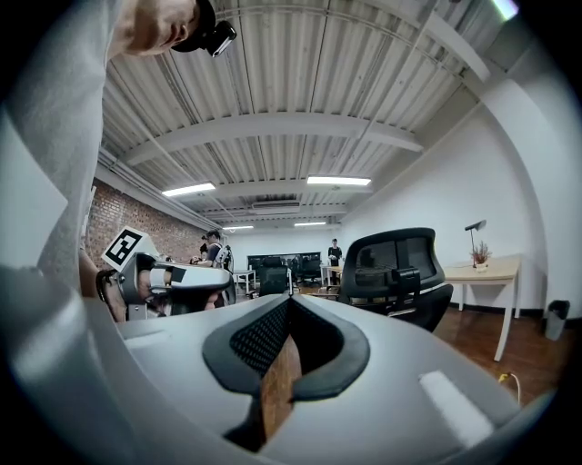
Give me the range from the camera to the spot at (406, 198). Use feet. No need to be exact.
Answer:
7 feet
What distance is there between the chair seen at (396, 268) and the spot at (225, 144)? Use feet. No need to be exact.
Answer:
8 feet
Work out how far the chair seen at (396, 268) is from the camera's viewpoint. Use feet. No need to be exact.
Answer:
1 foot
